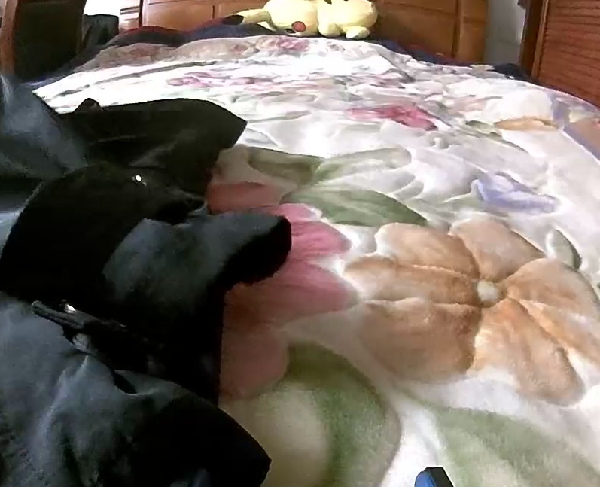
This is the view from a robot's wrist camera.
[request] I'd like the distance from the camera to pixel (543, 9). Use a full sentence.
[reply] Along the camera's viewing axis, pixel (543, 9) is 1.24 m out.
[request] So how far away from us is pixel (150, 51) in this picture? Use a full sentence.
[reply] Pixel (150, 51) lies at roughly 1.41 m from the camera.
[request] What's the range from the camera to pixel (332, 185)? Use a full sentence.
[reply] The z-distance from the camera to pixel (332, 185) is 0.33 m.
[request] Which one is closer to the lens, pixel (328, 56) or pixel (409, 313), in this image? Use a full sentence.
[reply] In the comparison between pixel (328, 56) and pixel (409, 313), the closer to the camera is pixel (409, 313).
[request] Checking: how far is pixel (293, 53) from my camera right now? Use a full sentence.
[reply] The camera sees pixel (293, 53) at a depth of 1.36 m.
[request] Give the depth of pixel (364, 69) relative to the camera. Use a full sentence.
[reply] Relative to the camera, pixel (364, 69) sits at a depth of 1.19 m.
